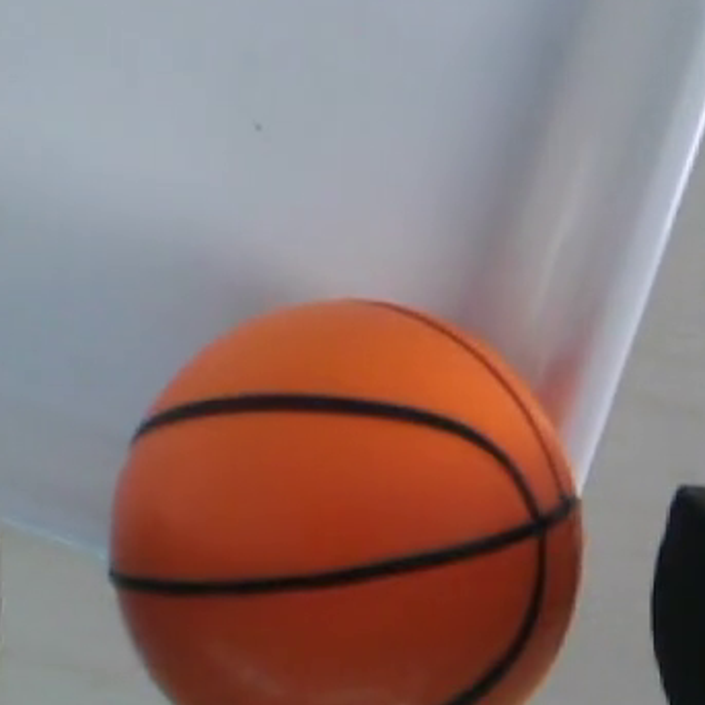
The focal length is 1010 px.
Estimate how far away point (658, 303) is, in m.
0.15
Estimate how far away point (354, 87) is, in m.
0.15
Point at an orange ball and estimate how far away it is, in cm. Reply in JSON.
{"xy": [348, 539], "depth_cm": 10.6}
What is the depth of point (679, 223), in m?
0.15
